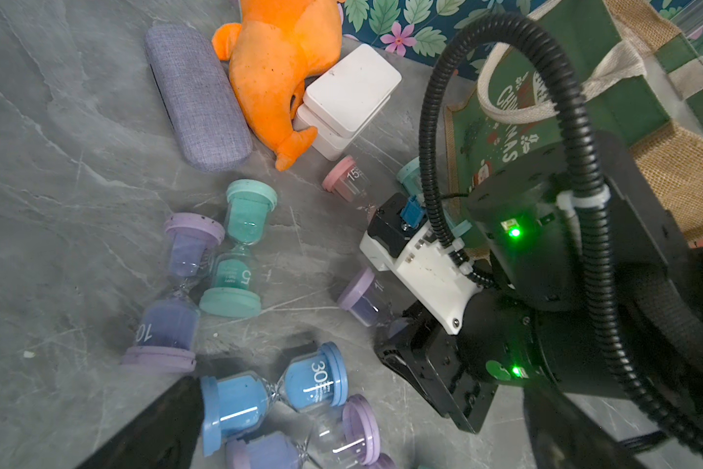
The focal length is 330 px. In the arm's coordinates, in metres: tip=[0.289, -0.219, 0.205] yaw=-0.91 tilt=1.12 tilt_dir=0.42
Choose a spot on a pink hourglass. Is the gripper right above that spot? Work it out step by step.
Pink hourglass: pixel (345, 175)
Spot straight below the gripper: (256, 419)
Gap right in the image ≈ 0.054 m
Gap up in the image ≈ 0.208 m
Image right, in the arm's axes = (cos(yaw), sin(yaw)) = (cos(-0.91), sin(-0.91)) = (0.614, -0.790)
Image up, in the arm's axes = (-sin(yaw), cos(yaw)) = (0.790, 0.614)
Move = gap right × image right + gap up × image up = 0.054 × (0.614, -0.790) + 0.208 × (0.790, 0.614) = (0.197, 0.085) m
New position = tip + move = (0.289, -0.219) + (0.197, 0.085) = (0.486, -0.134) m
Distance to move = √(0.197² + 0.085²) = 0.215 m
Lined up (within 0.02 m)? 0.215 ≥ 0.02, so no
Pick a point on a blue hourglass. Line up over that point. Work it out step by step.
Blue hourglass: pixel (273, 398)
Spot straight below the gripper: (256, 419)
Gap right in the image ≈ 0.013 m
Gap up in the image ≈ 0.013 m
Image right, in the arm's axes = (cos(yaw), sin(yaw)) = (cos(-0.91), sin(-0.91)) = (0.614, -0.790)
Image up, in the arm's axes = (-sin(yaw), cos(yaw)) = (0.790, 0.614)
Move = gap right × image right + gap up × image up = 0.013 × (0.614, -0.790) + 0.013 × (0.790, 0.614) = (0.018, -0.002) m
New position = tip + move = (0.289, -0.219) + (0.018, -0.002) = (0.307, -0.221) m
Distance to move = √(0.018² + (-0.002)²) = 0.018 m
Lined up already (within 0.02 m)? 0.018 < 0.02, so yes
